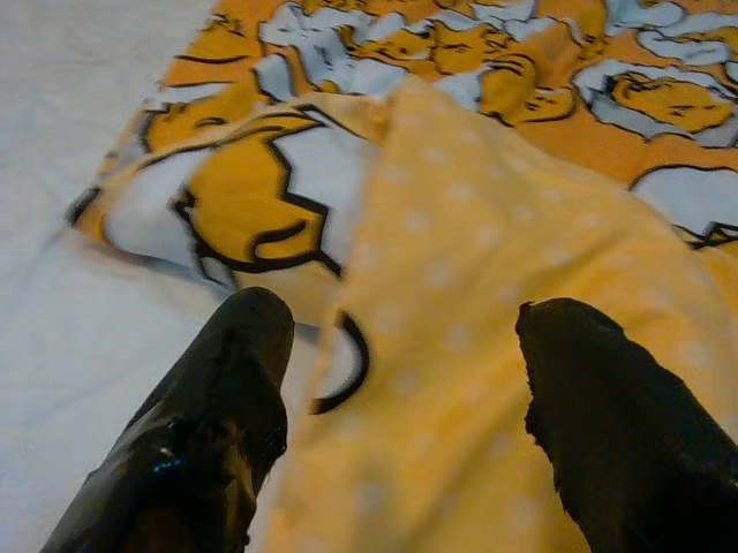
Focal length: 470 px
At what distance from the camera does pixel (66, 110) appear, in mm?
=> Roughly 441 mm.
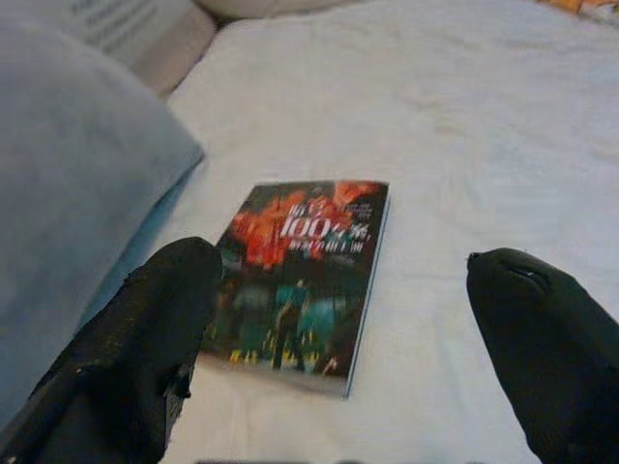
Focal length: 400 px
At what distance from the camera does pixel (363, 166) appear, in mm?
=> Roughly 425 mm.
